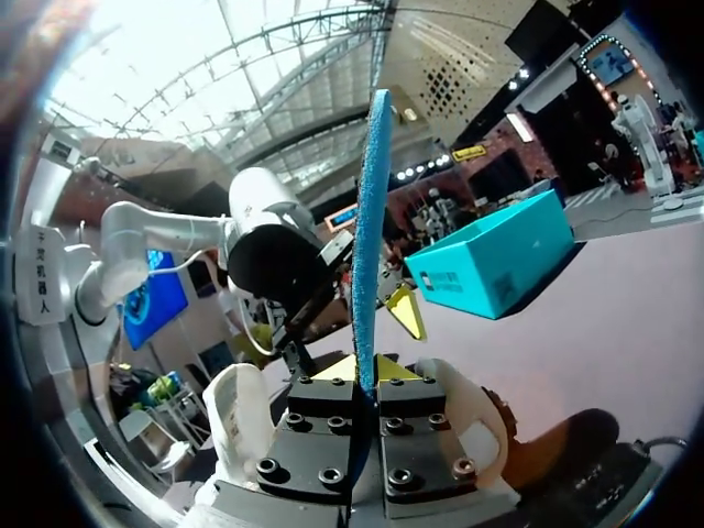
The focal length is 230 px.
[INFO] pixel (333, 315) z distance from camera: 264 centimeters
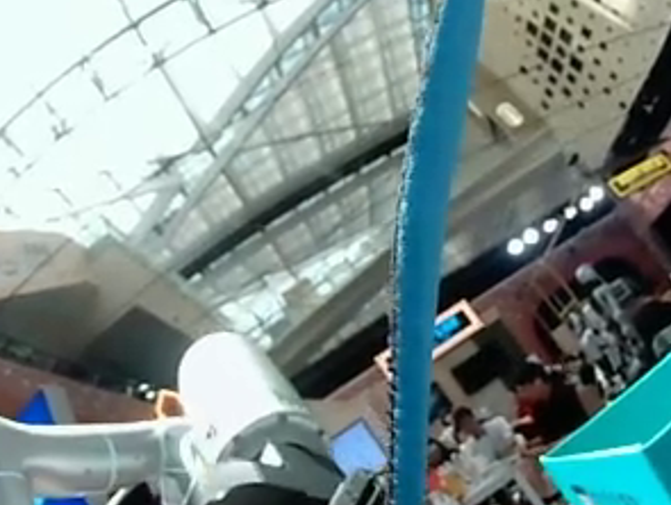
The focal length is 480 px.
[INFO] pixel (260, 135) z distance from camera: 552 centimeters
